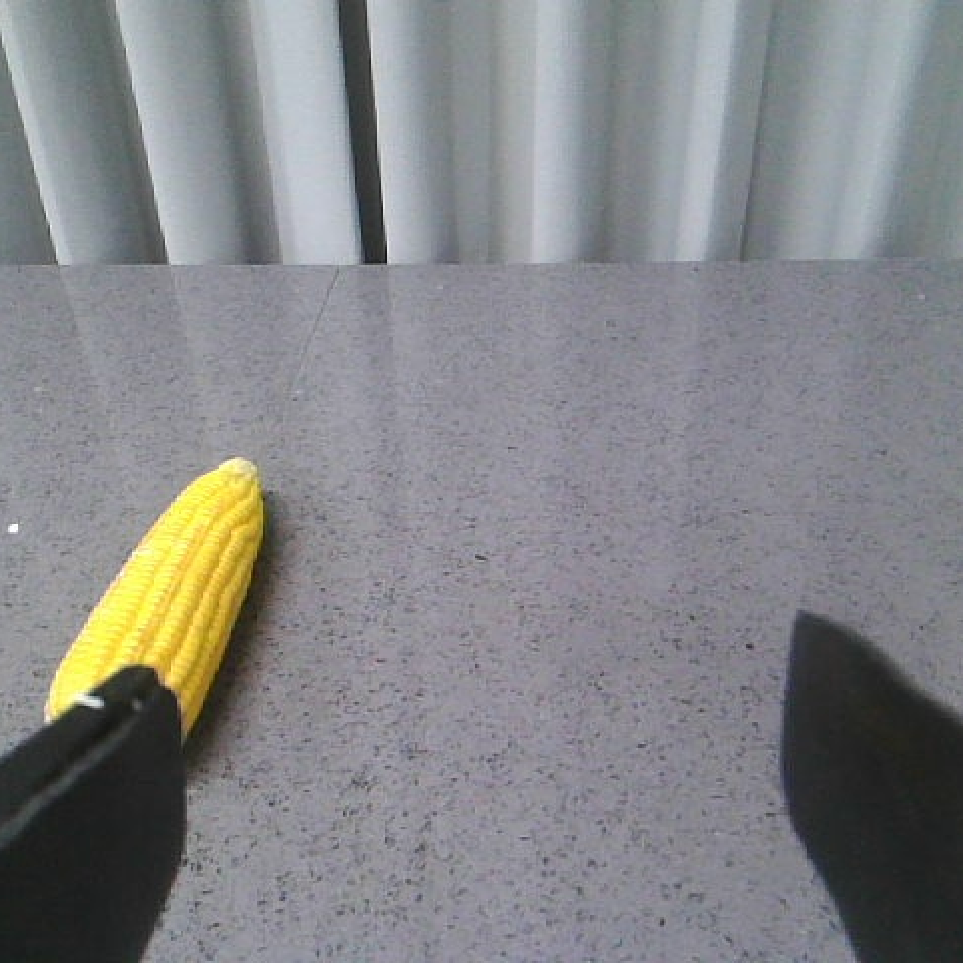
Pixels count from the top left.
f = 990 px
- Which way is the corn from the fingertips, left or right, and how far? Give it in centimeters. Roughly is fine.
- left: 12 cm
